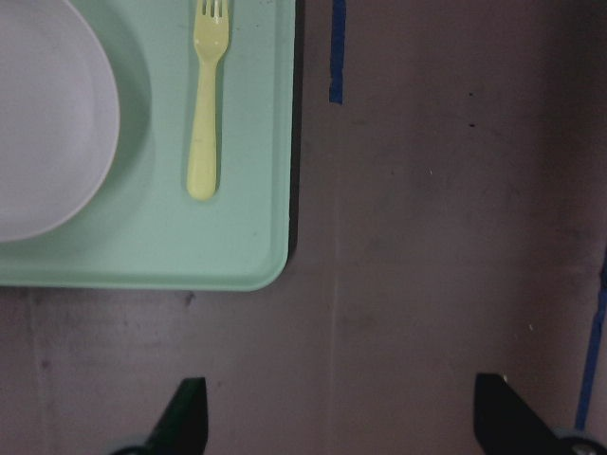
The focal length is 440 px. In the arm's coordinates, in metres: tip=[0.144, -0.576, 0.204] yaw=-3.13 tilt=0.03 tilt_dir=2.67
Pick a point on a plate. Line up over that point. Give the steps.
Plate: at (60, 113)
Going straight down, the gripper lands at: (313, 266)
Error right in the picture ≈ -0.189 m
Error up in the picture ≈ 0.127 m
Picture right, in the arm's axes = (cos(yaw), sin(yaw)) = (cos(-3.13), sin(-3.13)) = (-1.000, -0.012)
Picture up, in the arm's axes = (-sin(yaw), cos(yaw)) = (0.012, -1.000)
Move = error right · picture right + error up · picture up = -0.189 · (-1.000, -0.012) + 0.127 · (0.012, -1.000) = (0.191, -0.125) m
New position = tip + move = (0.144, -0.576) + (0.191, -0.125) = (0.335, -0.701) m
Length of the move = √(0.191² + (-0.125)²) = 0.228 m
Lined up already (within 0.02 m)? 0.228 ≥ 0.02, so no
